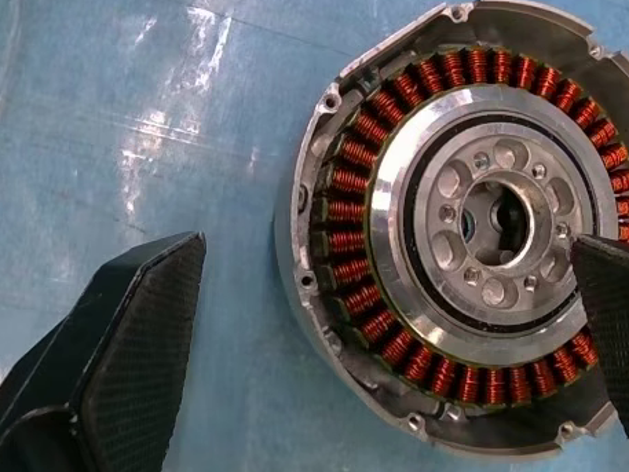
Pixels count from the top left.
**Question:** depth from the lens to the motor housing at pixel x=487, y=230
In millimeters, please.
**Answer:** ~125 millimeters

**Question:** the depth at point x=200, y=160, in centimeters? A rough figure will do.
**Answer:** ~13 centimeters

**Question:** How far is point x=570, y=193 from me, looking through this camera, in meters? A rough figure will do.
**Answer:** ~0.12 meters

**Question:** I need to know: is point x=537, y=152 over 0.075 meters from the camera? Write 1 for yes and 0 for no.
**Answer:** 1

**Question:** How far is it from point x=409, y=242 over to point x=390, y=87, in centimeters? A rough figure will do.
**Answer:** ~3 centimeters

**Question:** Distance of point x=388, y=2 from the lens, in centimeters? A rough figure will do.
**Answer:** ~15 centimeters

